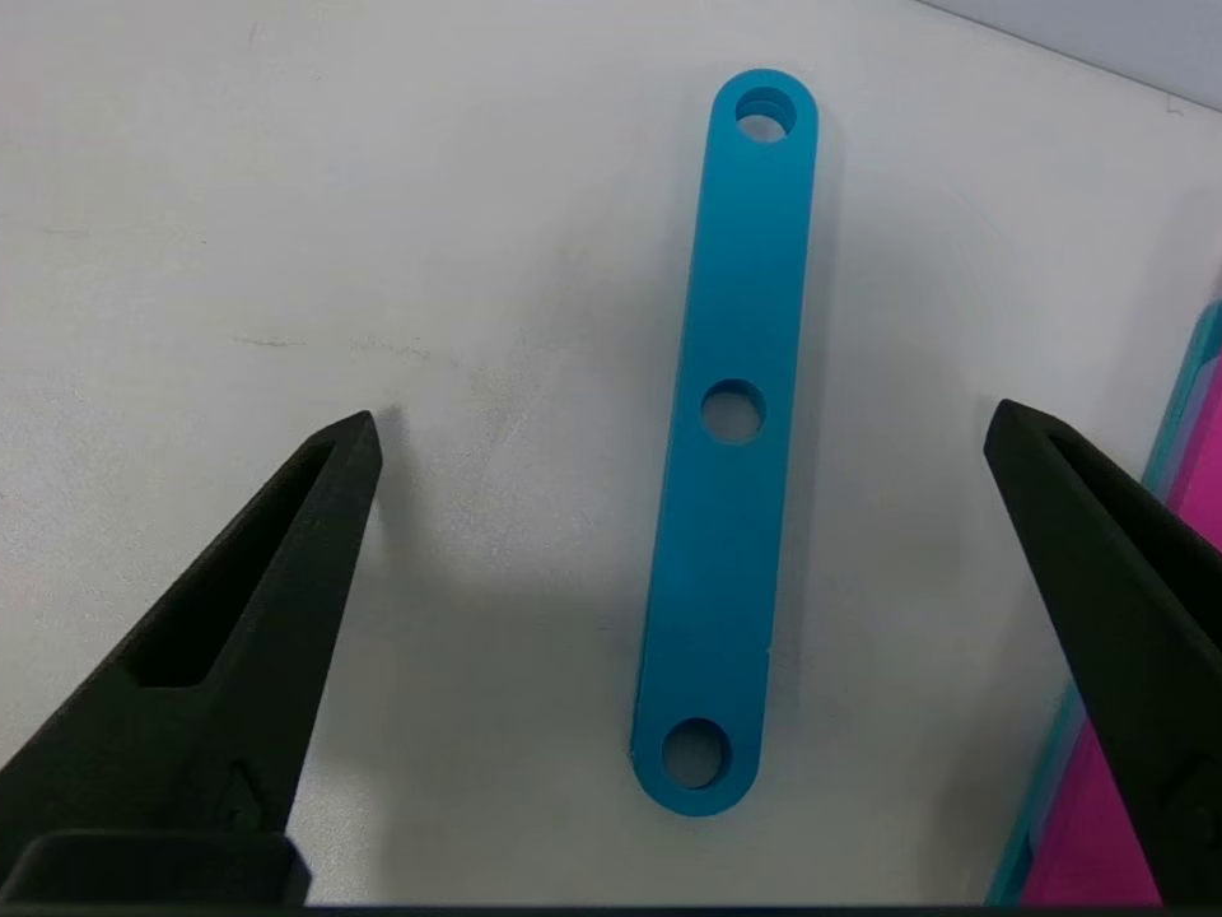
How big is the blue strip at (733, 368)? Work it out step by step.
Actual span ≈ 11.8 cm
Endpoints: (688, 815), (763, 71)
Span in pixels = sqrt((763 - 688)^2 + (815 - 71)^2) = 748 px
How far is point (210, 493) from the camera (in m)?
0.130
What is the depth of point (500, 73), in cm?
14.4
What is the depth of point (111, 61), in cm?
14.4
